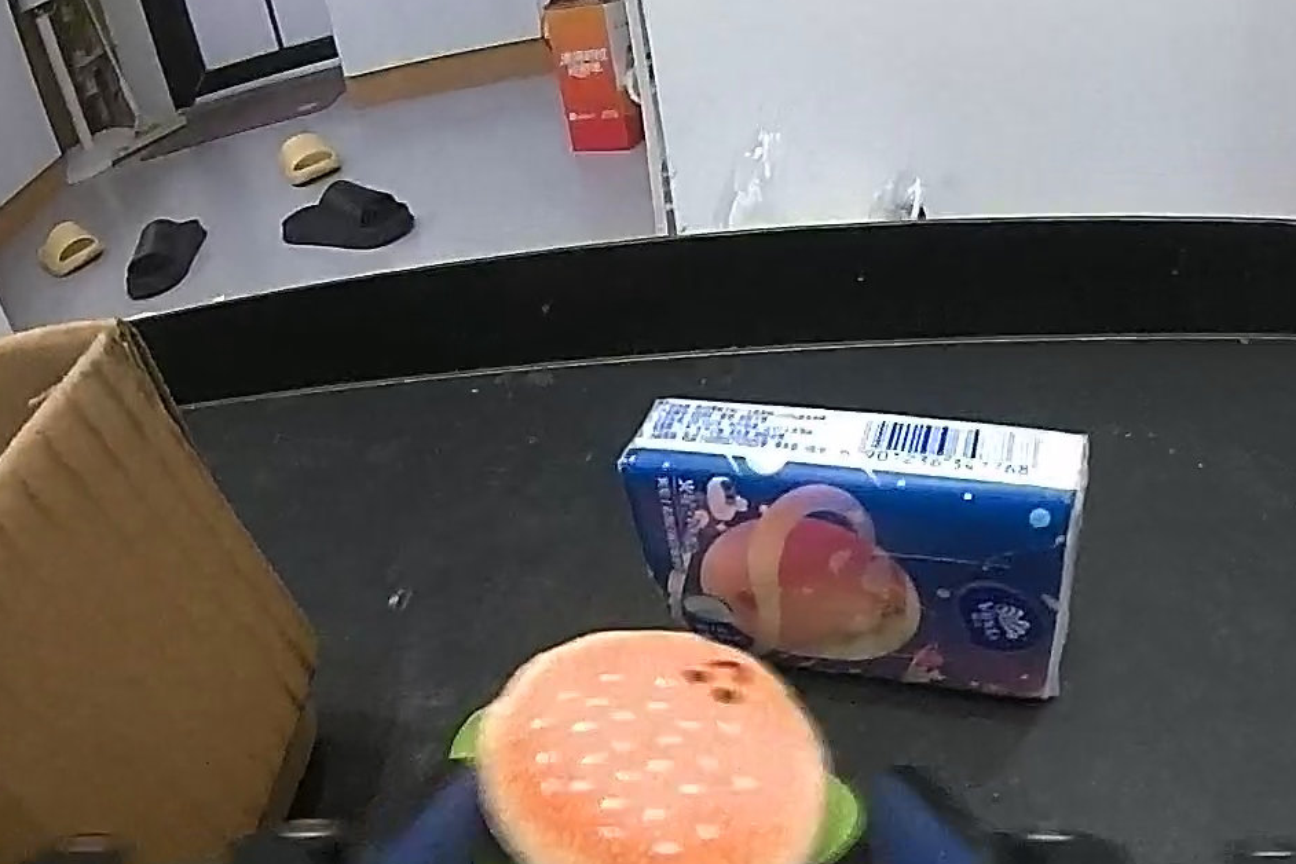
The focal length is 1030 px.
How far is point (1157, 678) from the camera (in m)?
0.167
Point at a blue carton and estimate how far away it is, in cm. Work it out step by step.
Location: (877, 544)
Edge pixels: (634, 513), (1072, 569)
Span in the image = √((1072 − 634)² + (569 − 513)²) = 442 px
Actual span ≈ 6.8 cm
Depth = focal length × actual span / span in the image = 1030 × 6.8 / 442 = 15.8 cm
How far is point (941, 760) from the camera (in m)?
0.164
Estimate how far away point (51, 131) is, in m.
2.142
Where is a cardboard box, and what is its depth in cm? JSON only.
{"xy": [586, 29], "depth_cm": 147.3}
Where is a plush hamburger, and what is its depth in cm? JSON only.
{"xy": [663, 805], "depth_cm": 13.4}
